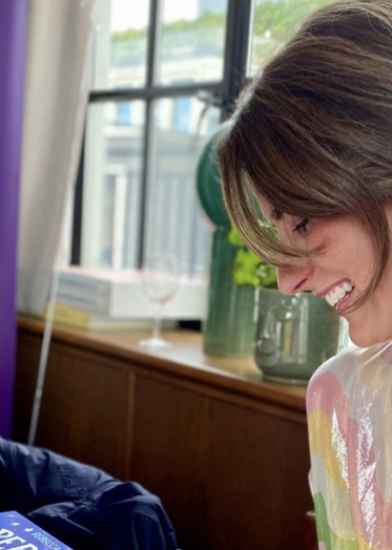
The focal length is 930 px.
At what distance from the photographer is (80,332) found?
2.71 metres

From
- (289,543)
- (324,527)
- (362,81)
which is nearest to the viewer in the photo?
(362,81)

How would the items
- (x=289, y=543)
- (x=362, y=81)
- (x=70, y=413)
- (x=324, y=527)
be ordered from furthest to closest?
(x=70, y=413)
(x=289, y=543)
(x=324, y=527)
(x=362, y=81)

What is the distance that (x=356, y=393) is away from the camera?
1.20 m

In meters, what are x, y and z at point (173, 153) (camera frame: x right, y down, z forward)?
(-0.08, -0.42, 3.23)

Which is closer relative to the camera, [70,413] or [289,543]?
[289,543]

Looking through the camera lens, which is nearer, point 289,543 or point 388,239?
point 388,239

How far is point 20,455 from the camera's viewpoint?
5.35 ft

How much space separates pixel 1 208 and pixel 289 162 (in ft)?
5.67

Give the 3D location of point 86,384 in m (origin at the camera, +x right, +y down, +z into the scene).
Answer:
(-0.31, 0.31, 2.64)

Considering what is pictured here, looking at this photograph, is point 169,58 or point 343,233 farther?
point 169,58

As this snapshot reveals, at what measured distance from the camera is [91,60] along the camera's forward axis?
3.22m

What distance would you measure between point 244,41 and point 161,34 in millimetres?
487

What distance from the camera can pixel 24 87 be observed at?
10.1 ft

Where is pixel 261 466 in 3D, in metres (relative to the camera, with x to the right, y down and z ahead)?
(0.14, 0.42, 2.02)

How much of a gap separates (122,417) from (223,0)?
1.37m

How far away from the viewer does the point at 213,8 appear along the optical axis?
3.01 metres

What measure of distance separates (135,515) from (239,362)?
0.96 metres

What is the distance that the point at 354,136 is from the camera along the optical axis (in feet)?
3.16

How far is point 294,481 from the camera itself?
6.38 ft

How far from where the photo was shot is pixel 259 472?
6.65 feet

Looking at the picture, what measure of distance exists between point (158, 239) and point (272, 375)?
1379 mm

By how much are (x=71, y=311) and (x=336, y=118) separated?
1.95 m
